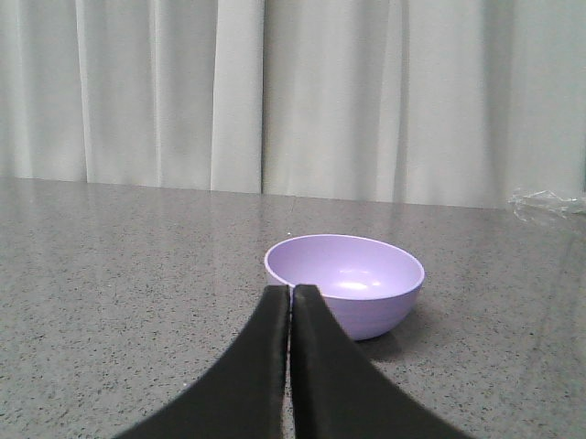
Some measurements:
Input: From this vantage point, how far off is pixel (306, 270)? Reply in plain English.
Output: From where the picture was taken, pixel (306, 270) is about 430 millimetres away.
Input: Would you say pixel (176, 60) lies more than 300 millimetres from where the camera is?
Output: yes
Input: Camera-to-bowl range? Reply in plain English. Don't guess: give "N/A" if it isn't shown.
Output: The distance from the camera to the bowl comes out to 432 millimetres.
